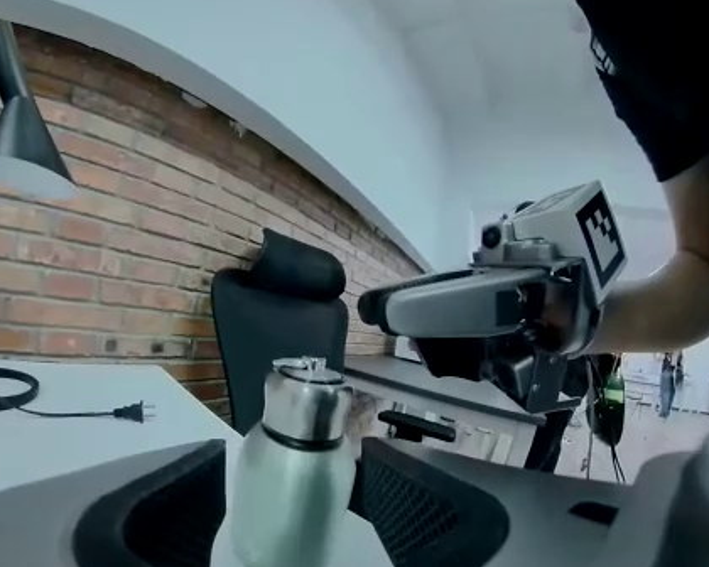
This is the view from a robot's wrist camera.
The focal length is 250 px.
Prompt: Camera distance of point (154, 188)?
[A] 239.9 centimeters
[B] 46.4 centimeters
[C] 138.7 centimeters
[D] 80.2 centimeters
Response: [B] 46.4 centimeters

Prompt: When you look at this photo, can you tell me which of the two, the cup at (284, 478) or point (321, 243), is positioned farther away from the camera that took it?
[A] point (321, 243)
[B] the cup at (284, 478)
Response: [A] point (321, 243)

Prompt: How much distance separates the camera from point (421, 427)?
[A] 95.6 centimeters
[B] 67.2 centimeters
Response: [B] 67.2 centimeters

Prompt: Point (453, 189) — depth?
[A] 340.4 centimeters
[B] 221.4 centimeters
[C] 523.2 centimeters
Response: [B] 221.4 centimeters

